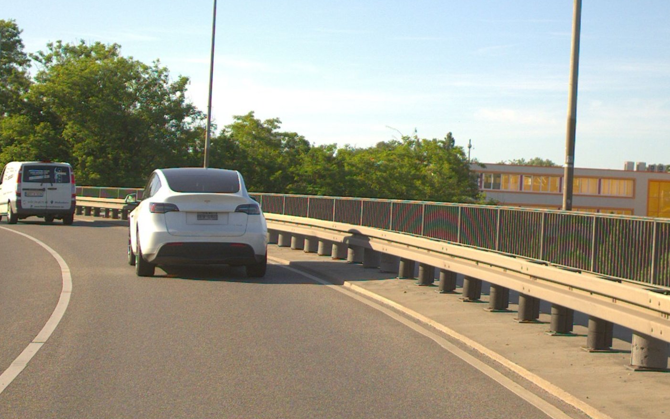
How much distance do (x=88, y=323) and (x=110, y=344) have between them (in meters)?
1.88

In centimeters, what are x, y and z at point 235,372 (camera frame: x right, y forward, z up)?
(-77, 1256, -125)

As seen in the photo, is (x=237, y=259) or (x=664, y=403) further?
(x=237, y=259)

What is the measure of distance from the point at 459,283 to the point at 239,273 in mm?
5229

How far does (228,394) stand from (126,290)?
32.6 ft

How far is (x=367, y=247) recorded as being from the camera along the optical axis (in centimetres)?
2663

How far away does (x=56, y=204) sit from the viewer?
47.9 meters

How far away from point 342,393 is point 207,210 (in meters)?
11.8

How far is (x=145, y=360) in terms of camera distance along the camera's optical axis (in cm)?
1329

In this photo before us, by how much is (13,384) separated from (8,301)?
24.9 feet

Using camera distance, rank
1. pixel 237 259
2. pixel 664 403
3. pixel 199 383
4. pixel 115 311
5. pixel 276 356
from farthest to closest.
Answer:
pixel 237 259, pixel 115 311, pixel 276 356, pixel 199 383, pixel 664 403

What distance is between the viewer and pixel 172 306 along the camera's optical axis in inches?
731

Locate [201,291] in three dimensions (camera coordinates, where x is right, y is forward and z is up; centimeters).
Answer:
(-171, 2103, -104)

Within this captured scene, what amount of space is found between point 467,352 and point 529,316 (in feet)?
9.25

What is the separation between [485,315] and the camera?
17055mm

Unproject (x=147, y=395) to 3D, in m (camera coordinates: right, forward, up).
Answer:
(-1.29, 11.25, -1.27)

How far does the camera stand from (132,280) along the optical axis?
75.1ft

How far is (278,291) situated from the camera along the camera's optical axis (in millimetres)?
21280

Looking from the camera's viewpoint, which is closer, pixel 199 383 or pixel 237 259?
pixel 199 383

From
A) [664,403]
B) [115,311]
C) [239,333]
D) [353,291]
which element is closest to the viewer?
[664,403]

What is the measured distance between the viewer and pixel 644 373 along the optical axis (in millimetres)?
12158

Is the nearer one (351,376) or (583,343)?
(351,376)

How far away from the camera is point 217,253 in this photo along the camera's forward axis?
23.0 metres
